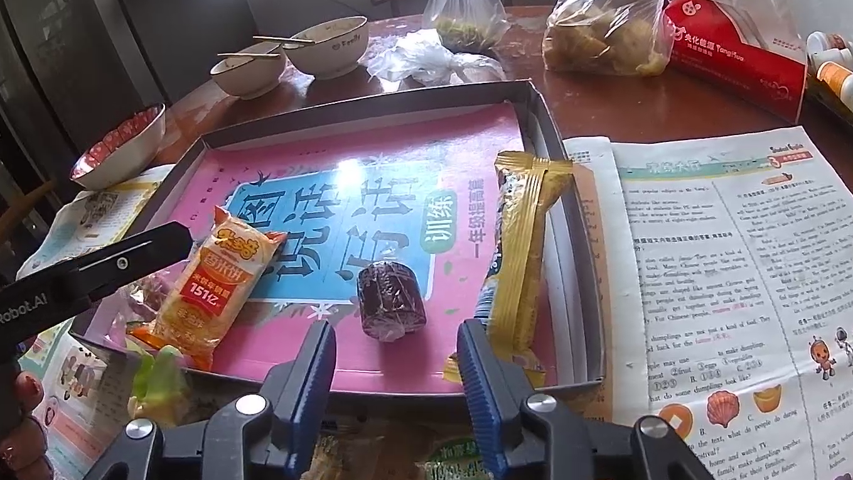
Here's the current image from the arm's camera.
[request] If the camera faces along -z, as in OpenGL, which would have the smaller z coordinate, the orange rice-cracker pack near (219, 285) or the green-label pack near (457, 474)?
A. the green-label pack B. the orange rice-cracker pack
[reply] B.
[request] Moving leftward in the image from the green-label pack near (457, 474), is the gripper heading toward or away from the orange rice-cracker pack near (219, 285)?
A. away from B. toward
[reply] B.
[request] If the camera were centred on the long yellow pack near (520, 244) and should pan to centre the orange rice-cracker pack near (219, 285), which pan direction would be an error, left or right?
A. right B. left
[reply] A.
